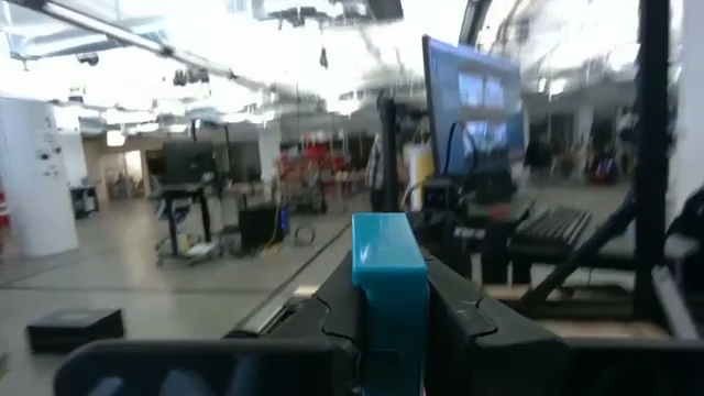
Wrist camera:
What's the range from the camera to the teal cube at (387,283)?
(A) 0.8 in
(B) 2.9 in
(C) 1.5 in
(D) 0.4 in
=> B
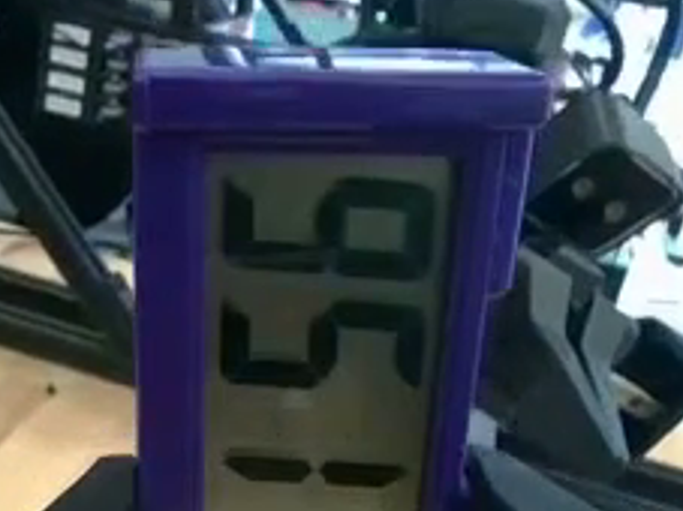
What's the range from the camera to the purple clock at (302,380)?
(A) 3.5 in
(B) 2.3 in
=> A
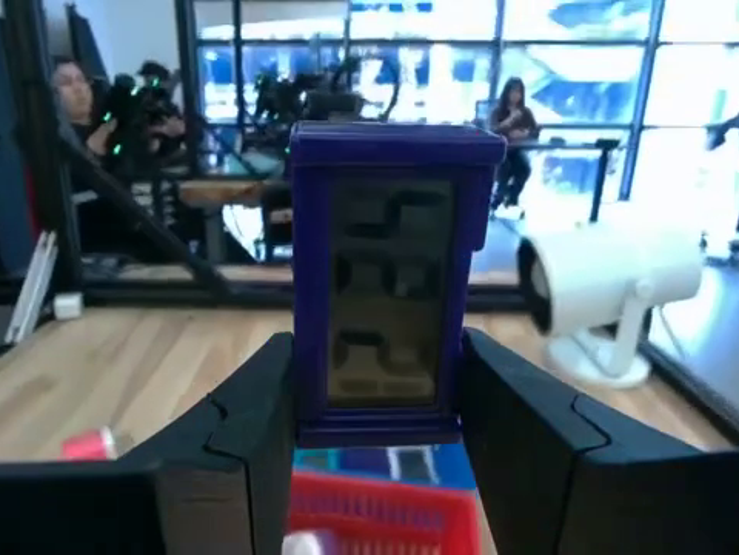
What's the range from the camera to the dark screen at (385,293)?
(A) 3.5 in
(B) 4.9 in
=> A
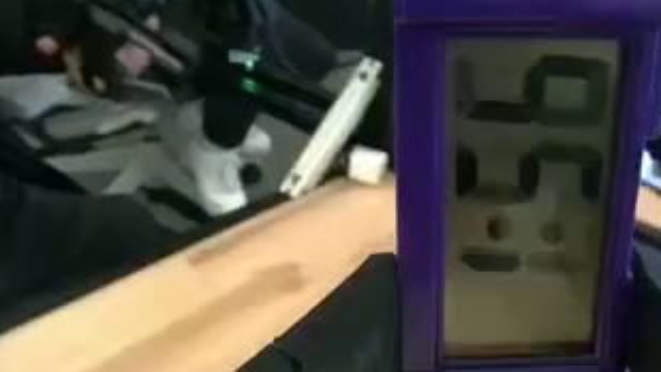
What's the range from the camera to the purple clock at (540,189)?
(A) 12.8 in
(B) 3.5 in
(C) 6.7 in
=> B
